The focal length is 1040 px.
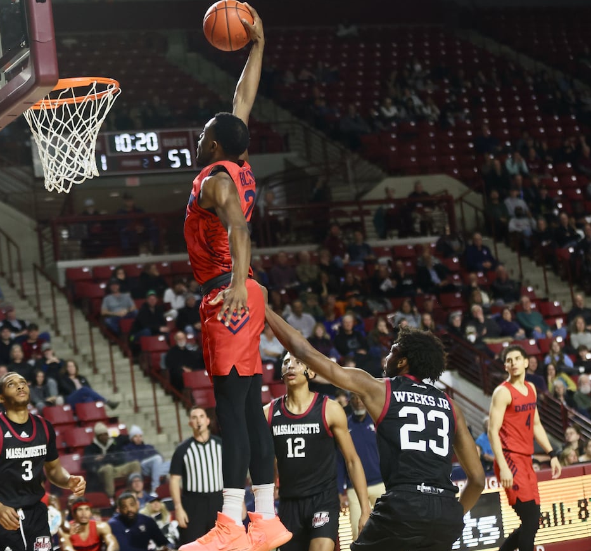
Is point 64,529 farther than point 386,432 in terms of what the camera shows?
Yes

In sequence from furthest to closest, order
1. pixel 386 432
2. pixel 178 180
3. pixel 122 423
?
pixel 178 180, pixel 122 423, pixel 386 432

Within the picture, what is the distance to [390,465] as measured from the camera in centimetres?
543

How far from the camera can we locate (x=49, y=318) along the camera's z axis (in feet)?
52.8

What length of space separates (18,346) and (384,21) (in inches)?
644

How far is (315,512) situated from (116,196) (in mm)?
14287

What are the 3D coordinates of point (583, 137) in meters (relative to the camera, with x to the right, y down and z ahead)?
(6.12, -2.93, 22.21)

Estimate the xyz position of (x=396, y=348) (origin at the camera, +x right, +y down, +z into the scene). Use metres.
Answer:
(0.54, 0.39, 5.54)

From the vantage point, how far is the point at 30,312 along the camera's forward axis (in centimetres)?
1616

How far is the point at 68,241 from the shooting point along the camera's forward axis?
1808 centimetres

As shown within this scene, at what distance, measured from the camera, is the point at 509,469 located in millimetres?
8763

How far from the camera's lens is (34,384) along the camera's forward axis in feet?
41.5

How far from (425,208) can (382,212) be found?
3.83 feet

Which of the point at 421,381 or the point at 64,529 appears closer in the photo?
the point at 421,381

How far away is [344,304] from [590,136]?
30.4 feet

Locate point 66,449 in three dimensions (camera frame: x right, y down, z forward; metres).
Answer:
(-2.60, 1.97, 11.79)

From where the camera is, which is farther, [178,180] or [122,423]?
[178,180]

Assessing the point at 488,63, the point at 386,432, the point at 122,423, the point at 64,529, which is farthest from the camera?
the point at 488,63

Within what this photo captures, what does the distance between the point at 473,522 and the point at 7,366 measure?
5.88 m

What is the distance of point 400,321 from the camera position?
15.1 metres

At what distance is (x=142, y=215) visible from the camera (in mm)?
17515

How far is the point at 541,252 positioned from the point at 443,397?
13930mm

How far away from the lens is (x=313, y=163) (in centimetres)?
2048
